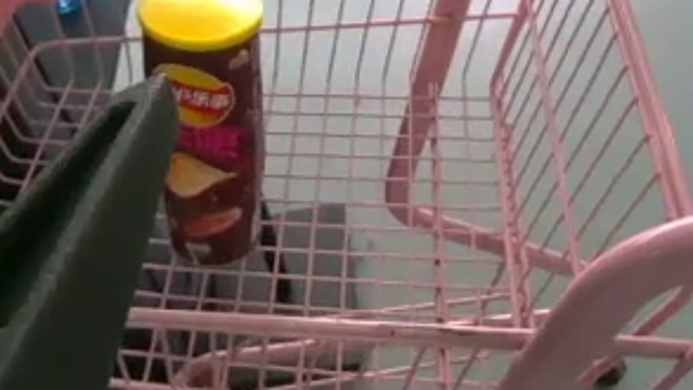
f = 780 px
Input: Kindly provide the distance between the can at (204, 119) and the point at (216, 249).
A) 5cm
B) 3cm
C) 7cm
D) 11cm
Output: D
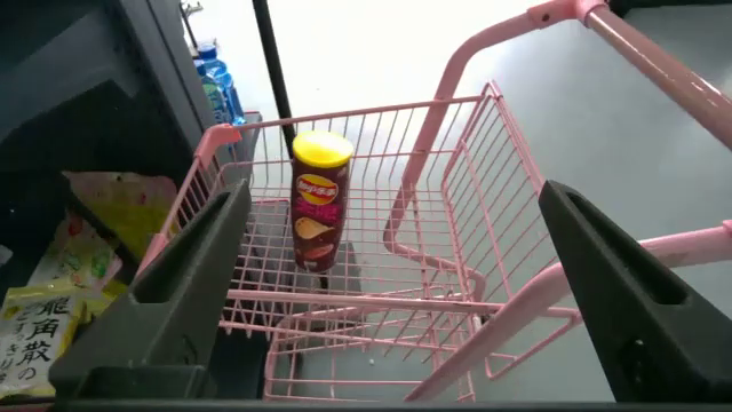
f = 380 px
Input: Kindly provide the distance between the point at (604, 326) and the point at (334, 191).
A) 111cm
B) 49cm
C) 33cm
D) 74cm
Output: C
